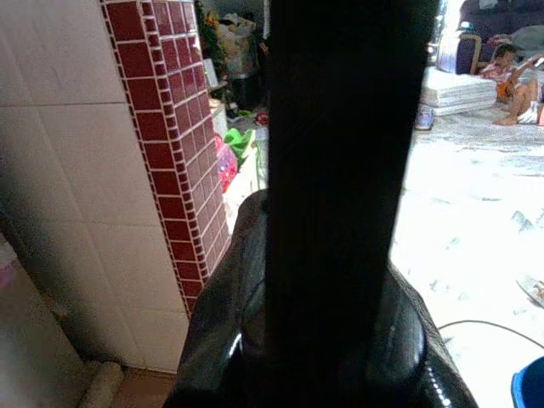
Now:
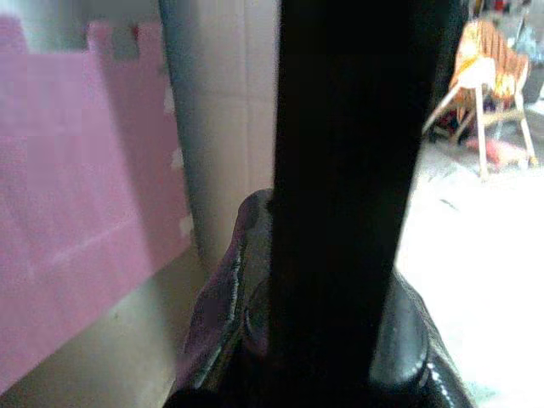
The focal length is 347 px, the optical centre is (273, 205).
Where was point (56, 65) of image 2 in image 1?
out of view
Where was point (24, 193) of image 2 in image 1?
out of view
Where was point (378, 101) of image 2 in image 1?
on the gripper
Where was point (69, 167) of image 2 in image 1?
out of view
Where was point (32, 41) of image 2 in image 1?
out of view
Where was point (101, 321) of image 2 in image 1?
out of view
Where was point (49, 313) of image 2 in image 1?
out of view
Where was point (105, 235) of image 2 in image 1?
out of view
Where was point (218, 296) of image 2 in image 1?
on the gripper
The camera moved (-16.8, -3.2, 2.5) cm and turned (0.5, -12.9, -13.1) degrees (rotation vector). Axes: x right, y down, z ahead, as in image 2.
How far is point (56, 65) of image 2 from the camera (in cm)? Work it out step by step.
In image 1: out of view, so can't triangulate
Estimated depth ≈ 41.4 cm
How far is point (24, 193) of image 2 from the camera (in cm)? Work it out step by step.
In image 1: out of view, so can't triangulate
Estimated depth ≈ 40.6 cm
